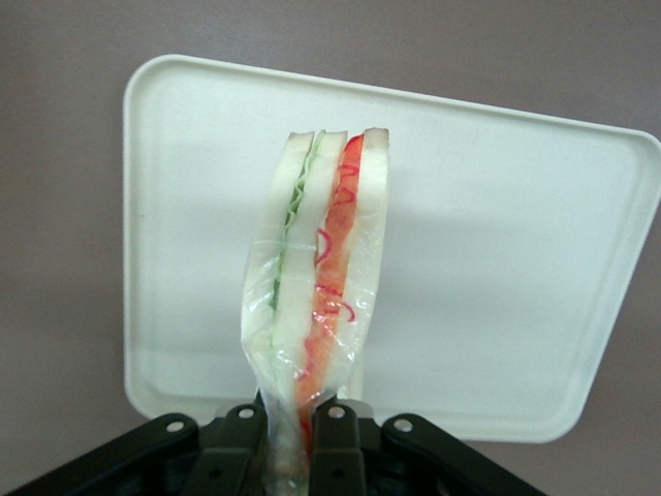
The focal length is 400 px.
- the depth at pixel x=604, y=338?
- The depth is 13.2 inches.
- How far is pixel x=358, y=121 away from pixel x=592, y=66?
- It's about 6.5 inches.
- Report the depth value at pixel x=439, y=88.
- Roughly 10.5 inches.
- How much farther from the camera is pixel x=406, y=364 than pixel x=358, y=121?
- 2.3 inches more distance.
- does the camera sit more than 22 inches from pixel x=61, y=226
Return a boolean.
- False
